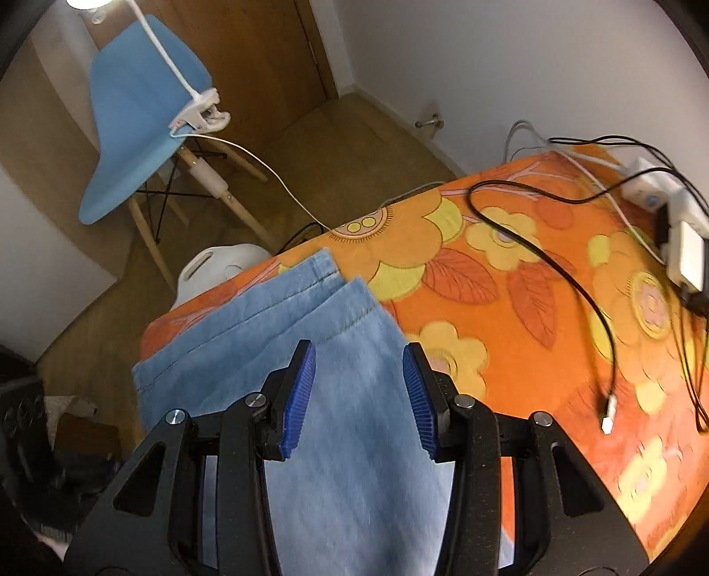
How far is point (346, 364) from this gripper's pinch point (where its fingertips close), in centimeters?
4.3

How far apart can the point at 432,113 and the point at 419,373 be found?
78.6 centimetres

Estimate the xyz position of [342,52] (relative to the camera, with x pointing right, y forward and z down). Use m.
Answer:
(-0.057, 0.945, -1.083)

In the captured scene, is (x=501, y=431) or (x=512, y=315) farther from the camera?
(x=512, y=315)

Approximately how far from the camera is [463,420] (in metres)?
0.070

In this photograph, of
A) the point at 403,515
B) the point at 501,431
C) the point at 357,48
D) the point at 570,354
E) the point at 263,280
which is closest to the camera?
the point at 501,431

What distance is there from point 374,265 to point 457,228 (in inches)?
3.02

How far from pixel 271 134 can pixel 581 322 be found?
1.262 meters

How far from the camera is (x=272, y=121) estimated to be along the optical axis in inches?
40.23

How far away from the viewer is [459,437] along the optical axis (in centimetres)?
6.7

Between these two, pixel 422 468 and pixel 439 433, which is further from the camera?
pixel 422 468

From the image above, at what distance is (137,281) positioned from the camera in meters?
0.872

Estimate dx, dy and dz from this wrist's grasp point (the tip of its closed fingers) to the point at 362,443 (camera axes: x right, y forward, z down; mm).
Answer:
(3, 12, 58)

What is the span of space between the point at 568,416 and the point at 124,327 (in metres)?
1.235

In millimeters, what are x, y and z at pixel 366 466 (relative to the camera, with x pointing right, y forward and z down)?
(7, 133, 107)

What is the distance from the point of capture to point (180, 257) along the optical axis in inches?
32.61

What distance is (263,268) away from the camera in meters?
0.239

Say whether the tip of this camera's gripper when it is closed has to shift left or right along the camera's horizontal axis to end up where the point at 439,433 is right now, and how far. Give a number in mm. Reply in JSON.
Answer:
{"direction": "right", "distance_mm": 24}

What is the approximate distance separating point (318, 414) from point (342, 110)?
1.256 m

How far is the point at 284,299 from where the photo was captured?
21.1 centimetres

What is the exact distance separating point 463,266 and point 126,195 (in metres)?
0.536

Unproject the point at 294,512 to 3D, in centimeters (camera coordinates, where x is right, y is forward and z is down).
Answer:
(-3.9, 12.7, 14.8)

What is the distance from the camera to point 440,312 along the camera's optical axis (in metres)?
0.180

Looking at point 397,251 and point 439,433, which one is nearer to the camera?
point 439,433

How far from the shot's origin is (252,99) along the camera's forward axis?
2.937ft

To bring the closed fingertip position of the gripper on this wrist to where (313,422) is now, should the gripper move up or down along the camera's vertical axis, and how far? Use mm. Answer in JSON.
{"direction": "down", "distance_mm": 51}

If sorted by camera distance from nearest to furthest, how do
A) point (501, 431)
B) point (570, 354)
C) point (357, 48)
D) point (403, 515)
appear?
point (501, 431) < point (403, 515) < point (570, 354) < point (357, 48)
